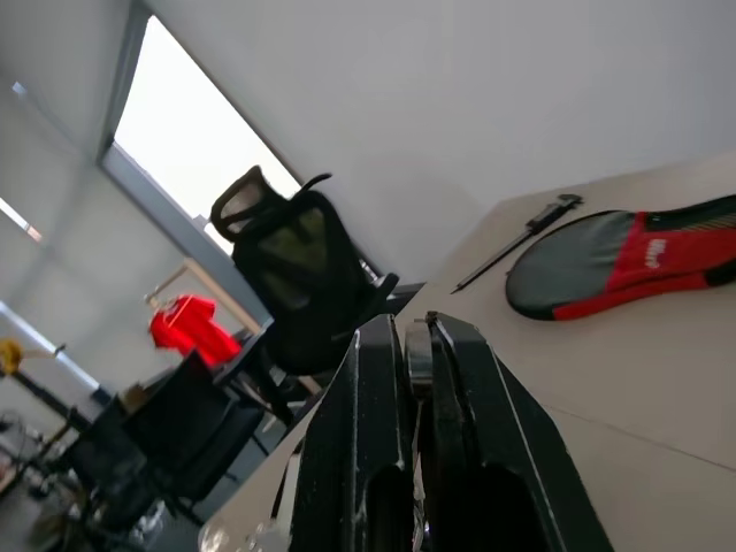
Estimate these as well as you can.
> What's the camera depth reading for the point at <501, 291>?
61.1 cm
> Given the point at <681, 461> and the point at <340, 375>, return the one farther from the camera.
the point at <681, 461>
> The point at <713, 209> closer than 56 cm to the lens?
yes
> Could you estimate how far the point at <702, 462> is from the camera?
28.3 cm
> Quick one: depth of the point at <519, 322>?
53.0 cm
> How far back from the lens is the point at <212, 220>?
123.8 cm
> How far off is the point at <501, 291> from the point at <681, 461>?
33.5 cm
